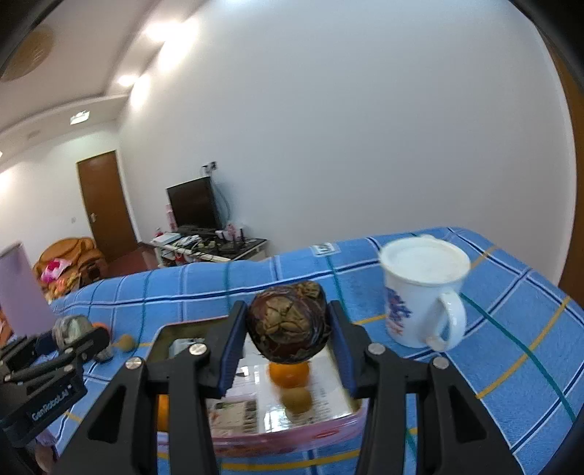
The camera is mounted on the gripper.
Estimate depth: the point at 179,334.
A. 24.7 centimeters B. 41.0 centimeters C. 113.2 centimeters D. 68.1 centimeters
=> A
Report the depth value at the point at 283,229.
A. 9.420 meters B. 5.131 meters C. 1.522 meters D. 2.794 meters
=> C
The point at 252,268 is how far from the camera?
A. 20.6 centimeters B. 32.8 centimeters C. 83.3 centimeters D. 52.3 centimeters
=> B
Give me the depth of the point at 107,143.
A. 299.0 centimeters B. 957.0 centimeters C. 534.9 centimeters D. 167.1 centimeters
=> A
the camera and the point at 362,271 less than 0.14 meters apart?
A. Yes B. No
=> B
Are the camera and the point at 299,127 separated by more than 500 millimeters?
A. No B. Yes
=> B
